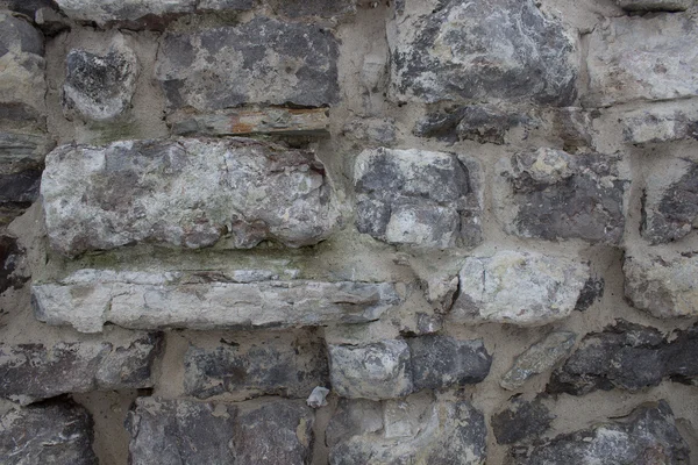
Which measures more along its longest side: the dark gray stone at (249, 66) or the large flat stone slab at (183, 194)?
Answer:
The large flat stone slab.
Along whichever side is longest, how long is the small stone fragment at (539, 358)?
Answer:
0.13 meters.
how long the irregular stone block at (204, 301) is?
Answer:
0.49 meters.
How far is the large flat stone slab at (183, 194) located from the dark gray stone at (249, 66)?
Answer:
0.20 meters.
